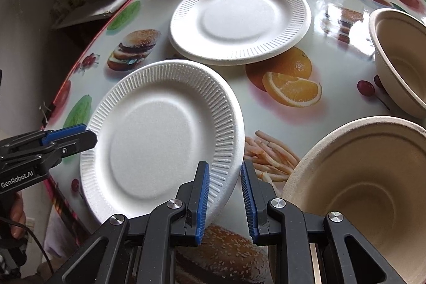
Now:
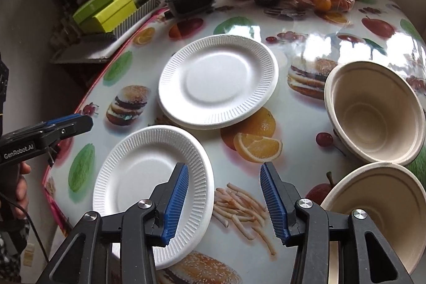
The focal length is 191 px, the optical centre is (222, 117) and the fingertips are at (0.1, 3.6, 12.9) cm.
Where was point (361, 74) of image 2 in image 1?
[399, 26]
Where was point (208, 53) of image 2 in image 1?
out of view
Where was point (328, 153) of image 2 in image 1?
[371, 104]
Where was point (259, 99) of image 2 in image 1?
[290, 38]
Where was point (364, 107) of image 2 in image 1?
[400, 62]
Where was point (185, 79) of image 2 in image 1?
[202, 17]
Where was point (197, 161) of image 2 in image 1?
[220, 99]
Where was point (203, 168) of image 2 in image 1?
[228, 107]
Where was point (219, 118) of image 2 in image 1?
[244, 54]
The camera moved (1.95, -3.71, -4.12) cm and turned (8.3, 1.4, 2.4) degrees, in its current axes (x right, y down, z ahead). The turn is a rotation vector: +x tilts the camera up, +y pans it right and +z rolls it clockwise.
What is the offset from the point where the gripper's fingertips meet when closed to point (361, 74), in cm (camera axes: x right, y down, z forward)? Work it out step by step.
Same point in image 1: (399, 26)
Lens distortion: too large to triangulate
Estimated depth: about 17.9 cm
Right of the camera: about 16.6 cm
Down from the camera: about -5.2 cm
Offset = (right, down, depth) - fingertips = (16.6, -5.2, 17.9) - (0.1, 3.6, 12.9) = (16.5, -8.8, 5.0) cm
Between the fingers? no
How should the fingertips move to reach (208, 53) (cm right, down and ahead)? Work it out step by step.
Same point in image 1: out of view, so can't triangulate
Estimated depth: about 29.9 cm
Right of the camera: about -2.4 cm
Down from the camera: about -10.4 cm
Offset = (right, down, depth) - fingertips = (-2.4, -10.4, 29.9) - (0.1, 3.6, 12.9) = (-2.5, -14.0, 17.0) cm
Between the fingers? no
